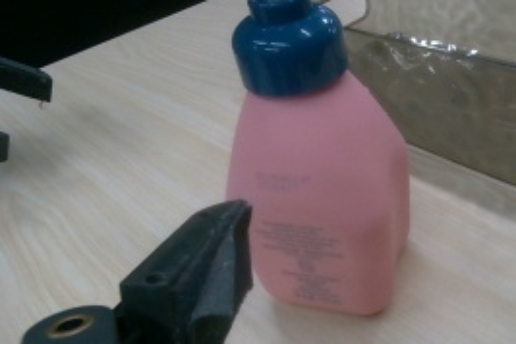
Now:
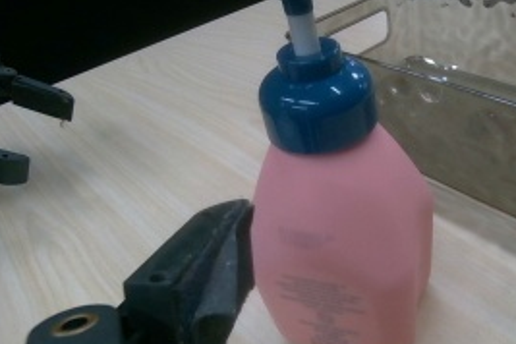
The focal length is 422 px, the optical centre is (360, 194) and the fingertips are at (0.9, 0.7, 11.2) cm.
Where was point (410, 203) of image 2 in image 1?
[383, 150]
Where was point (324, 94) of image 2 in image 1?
[295, 36]
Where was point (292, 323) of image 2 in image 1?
[276, 275]
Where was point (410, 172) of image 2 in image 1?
[383, 120]
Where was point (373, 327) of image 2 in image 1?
[352, 272]
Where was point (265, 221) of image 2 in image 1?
[243, 167]
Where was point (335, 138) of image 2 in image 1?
[306, 80]
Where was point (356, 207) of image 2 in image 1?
[329, 149]
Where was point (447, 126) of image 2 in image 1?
[425, 92]
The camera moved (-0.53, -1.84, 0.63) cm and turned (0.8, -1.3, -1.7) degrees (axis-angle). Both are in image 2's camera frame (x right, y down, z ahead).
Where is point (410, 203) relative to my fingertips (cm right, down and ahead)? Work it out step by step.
Match in image 1: (383, 150)
Lens distortion: small
With the camera's turn undone = (383, 150) rotated by (-0.8, 1.3, 1.7) degrees = (394, 157)
Shift in y = 157 - 203 = -46 px
Pixels from centre = 157 - 194 = -37 px
Depth = (focal length * move down - pixels from centre * move ahead) / shift = (422 * (-1.84) - (-37) * 0.63) / (-46) = (-776.48 - (-23.31)) / (-46) = -753.17 / (-46) = 16.4 cm
Right of the camera = (x - centre x) * depth / focal length = (410 - 360) * 16.4 / 422 = 1.9 cm
Down from the camera = (y - centre y) * depth / focal length = (203 - 194) * 16.4 / 422 = 0.3 cm
From the fingertips = (right, down, depth) - fingertips = (1.9, 0.3, 16.4) - (0.9, 0.7, 11.2) = (1.0, -0.4, 5.2) cm
Would the fingertips close on that exact spot? no
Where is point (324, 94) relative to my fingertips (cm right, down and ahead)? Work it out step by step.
Match in image 1: (295, 36)
Lens distortion: small
With the camera's turn undone = (295, 36) rotated by (-0.8, 1.3, 1.7) degrees = (310, 41)
Shift in y = 41 - 94 = -53 px
Pixels from centre = 41 - 194 = -153 px
Depth = (focal length * move down - pixels from centre * move ahead) / shift = (422 * (-1.84) - (-153) * 0.63) / (-53) = (-776.48 - (-96.39)) / (-53) = -680.09 / (-53) = 12.8 cm
Right of the camera = (x - centre x) * depth / focal length = (324 - 360) * 12.8 / 422 = -1.1 cm
Down from the camera = (y - centre y) * depth / focal length = (94 - 194) * 12.8 / 422 = -3.0 cm
From the fingertips = (right, down, depth) - fingertips = (-1.1, -3.0, 12.8) - (0.9, 0.7, 11.2) = (-2.0, -3.7, 1.6) cm
Would the fingertips close on that exact spot? no
